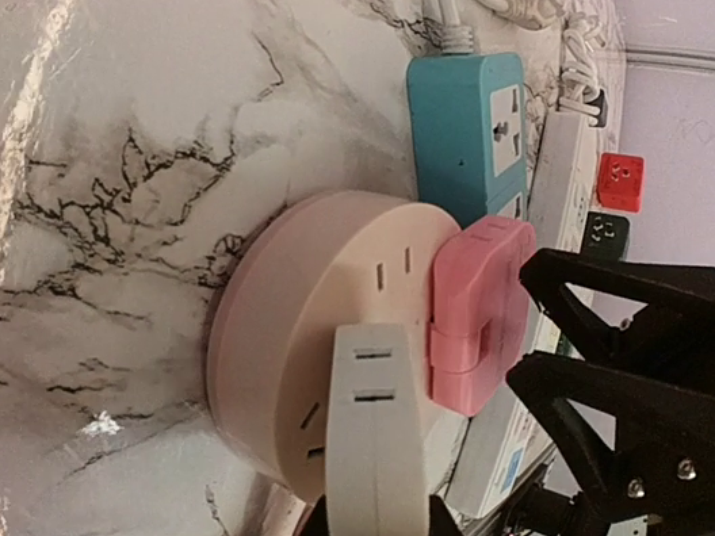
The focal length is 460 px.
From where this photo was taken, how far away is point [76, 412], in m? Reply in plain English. The range from the camera to point [76, 412] is 0.089 m.
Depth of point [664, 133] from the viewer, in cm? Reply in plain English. Point [664, 133] lies at roughly 66.5 cm from the camera.
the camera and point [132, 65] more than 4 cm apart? Yes
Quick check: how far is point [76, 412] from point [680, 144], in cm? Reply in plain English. The straight-line distance between point [76, 412] and point [680, 144] is 88.1 cm.
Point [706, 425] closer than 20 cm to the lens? Yes
